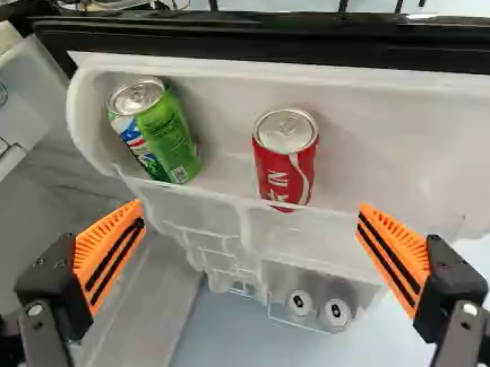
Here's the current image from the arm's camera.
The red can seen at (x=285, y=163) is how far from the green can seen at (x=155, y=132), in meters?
0.121 m
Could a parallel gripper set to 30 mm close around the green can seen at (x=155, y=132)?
No
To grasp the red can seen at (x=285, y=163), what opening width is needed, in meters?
0.050 m
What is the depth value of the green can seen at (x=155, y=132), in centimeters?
24.6 cm
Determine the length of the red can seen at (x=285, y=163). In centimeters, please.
9.1 cm
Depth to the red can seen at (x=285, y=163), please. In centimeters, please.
21.8 cm
